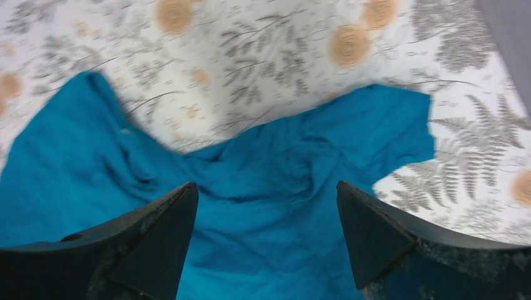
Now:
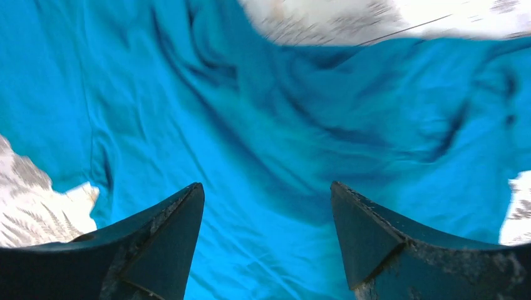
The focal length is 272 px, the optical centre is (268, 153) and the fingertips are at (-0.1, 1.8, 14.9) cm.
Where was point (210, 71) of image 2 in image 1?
[145, 185]
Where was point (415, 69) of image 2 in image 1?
[267, 142]
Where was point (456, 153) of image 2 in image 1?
[324, 185]
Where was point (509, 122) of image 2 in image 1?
[341, 155]
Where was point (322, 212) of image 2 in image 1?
[255, 262]
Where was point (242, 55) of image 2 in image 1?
[162, 170]
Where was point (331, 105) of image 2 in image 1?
[225, 182]
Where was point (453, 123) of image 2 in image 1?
[309, 167]
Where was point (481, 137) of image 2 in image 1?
[334, 168]
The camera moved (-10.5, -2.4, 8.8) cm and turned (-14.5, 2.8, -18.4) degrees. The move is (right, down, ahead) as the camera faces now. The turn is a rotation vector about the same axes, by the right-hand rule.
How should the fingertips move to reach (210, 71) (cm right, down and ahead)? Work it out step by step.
Match in image 1: (145, 185)
Lens distortion: small
Corrected for the turn = (145, 185) rotated by (14.5, -2.8, 18.4) degrees = (133, 72)
Parallax in x = 133 - 210 = -77 px
Pixels from centre = 133 - 268 = -135 px
Depth = (focal length * move right - pixels from centre * move ahead) / parallax = (272 * (-10.5) - (-135) * 8.8) / (-77) = (-2856 - (-1188)) / (-77) = -1668 / (-77) = 21.7 cm
Right of the camera = (x - centre x) * depth / focal length = (210 - 268) * 21.7 / 272 = -4.6 cm
Down from the camera = (y - centre y) * depth / focal length = (71 - 153) * 21.7 / 272 = -6.5 cm
From the fingertips = (right, down, depth) - fingertips = (-4.6, -6.5, 21.7) - (-0.1, 1.8, 14.9) = (-4.5, -8.3, 6.8) cm
Between the fingers? no
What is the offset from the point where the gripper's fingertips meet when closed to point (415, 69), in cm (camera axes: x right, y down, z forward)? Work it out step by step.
Match in image 1: (267, 142)
Lens distortion: small
Corrected for the turn = (267, 142) rotated by (14.5, -2.8, 18.4) degrees = (269, 70)
Parallax in x = 269 - 415 = -146 px
Pixels from centre = 269 - 268 = 1 px
Depth = (focal length * move right - pixels from centre * move ahead) / parallax = (272 * (-10.5) - 1 * 8.8) / (-146) = (-2856 - 8.8) / (-146) = -2864.8 / (-146) = 19.6 cm
Right of the camera ~ 10.7 cm
Down from the camera ~ -6.1 cm
From the fingertips = (right, down, depth) - fingertips = (10.7, -6.1, 19.6) - (-0.1, 1.8, 14.9) = (10.8, -7.9, 4.7) cm
Between the fingers? no
